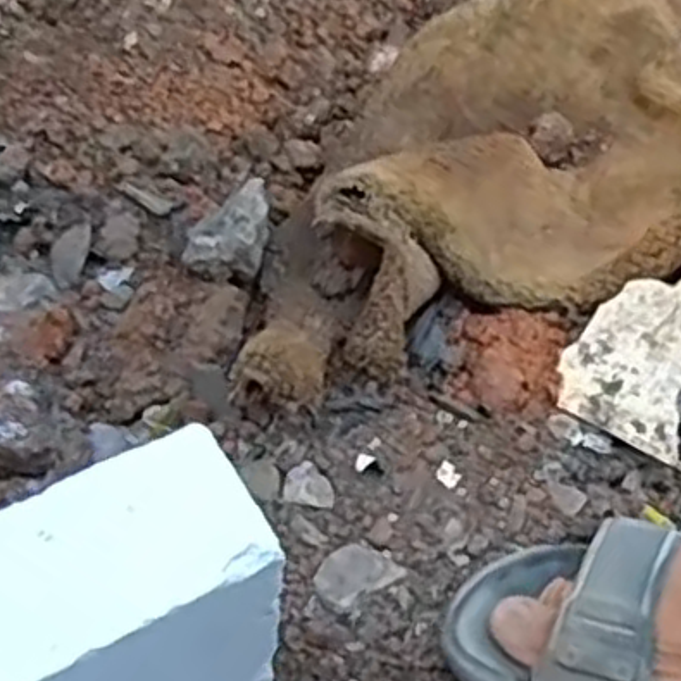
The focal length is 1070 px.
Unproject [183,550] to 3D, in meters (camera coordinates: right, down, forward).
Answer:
(-0.063, 0.085, 0.438)

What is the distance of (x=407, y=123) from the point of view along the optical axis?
83.9 centimetres

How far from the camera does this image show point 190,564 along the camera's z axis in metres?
0.434

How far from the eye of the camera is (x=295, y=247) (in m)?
0.789

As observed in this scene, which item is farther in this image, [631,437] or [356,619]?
[631,437]

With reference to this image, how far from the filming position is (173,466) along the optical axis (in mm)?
459

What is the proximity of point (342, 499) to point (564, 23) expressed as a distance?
1.637 feet

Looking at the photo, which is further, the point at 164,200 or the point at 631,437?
the point at 164,200

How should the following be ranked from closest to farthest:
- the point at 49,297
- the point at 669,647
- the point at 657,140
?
1. the point at 669,647
2. the point at 49,297
3. the point at 657,140

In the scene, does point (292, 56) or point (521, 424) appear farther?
point (292, 56)

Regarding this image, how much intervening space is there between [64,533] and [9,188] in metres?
0.448

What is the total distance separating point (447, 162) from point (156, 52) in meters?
0.292

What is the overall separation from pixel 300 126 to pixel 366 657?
435 mm

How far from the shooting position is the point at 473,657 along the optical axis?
0.579 meters

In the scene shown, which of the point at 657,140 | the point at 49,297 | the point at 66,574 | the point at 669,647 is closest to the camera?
the point at 66,574

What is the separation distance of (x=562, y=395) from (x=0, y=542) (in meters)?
0.401

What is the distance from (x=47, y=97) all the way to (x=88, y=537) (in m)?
0.535

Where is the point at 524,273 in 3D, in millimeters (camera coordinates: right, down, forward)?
(134, -49, 774)

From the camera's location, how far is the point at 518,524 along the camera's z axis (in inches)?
26.11

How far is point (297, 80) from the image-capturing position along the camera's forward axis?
900 mm

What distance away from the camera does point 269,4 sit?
956 mm

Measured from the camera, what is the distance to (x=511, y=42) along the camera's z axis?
936 millimetres

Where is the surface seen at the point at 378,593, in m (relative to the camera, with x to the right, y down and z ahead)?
(0.023, 0.150, 0.639)
